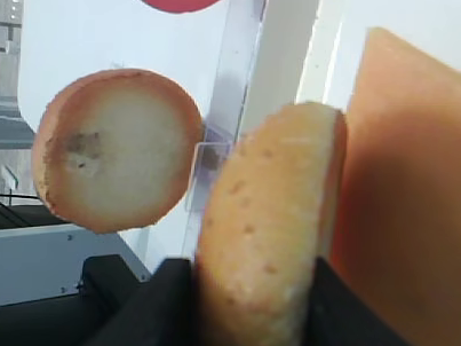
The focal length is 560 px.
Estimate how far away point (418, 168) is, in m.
0.15
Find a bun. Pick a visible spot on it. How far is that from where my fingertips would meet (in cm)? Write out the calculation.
Where the fingertips would meet: pixel (242, 293), depth ~ 12.2 cm
Bun: pixel (118, 136), depth ~ 29.3 cm
Forward = object depth - fingertip depth = 29.3 - 12.2 = 17.1 cm
Right of the fingertips ~ -6.6 cm
Down from the fingertips ~ -4.7 cm
Total distance = sqrt(forward**2 + right**2 + down**2) = sqrt(17.1**2 + (-6.6)**2 + (-4.7)**2) = 18.9 cm
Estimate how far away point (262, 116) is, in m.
0.27
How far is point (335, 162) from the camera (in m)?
0.12
